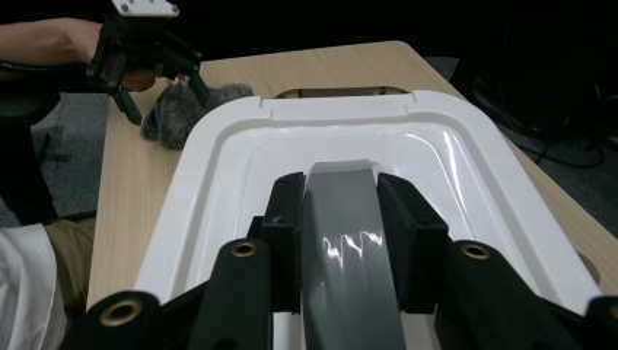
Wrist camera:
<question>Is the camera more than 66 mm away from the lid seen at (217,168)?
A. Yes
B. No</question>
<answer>A.</answer>
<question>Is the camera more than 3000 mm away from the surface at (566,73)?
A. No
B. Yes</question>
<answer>A.</answer>
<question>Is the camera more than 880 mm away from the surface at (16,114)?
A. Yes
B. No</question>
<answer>B.</answer>
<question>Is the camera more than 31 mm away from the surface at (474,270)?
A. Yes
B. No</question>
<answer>A.</answer>
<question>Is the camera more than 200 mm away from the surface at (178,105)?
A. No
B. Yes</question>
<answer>B.</answer>
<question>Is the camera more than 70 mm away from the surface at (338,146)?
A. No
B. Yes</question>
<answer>B.</answer>
